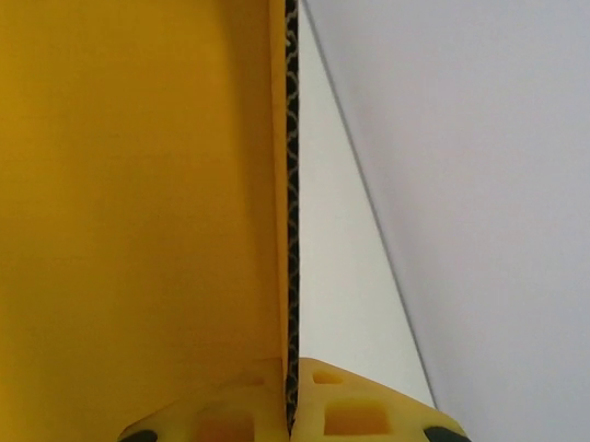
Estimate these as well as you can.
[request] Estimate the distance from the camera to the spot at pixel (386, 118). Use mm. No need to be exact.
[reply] Around 507 mm
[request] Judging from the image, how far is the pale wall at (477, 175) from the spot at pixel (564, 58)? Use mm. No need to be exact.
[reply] Around 134 mm
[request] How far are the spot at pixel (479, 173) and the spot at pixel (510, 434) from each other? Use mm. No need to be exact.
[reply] Around 315 mm
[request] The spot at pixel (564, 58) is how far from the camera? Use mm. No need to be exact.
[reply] Around 406 mm
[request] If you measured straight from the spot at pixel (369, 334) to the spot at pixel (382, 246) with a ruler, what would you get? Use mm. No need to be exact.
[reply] Around 120 mm
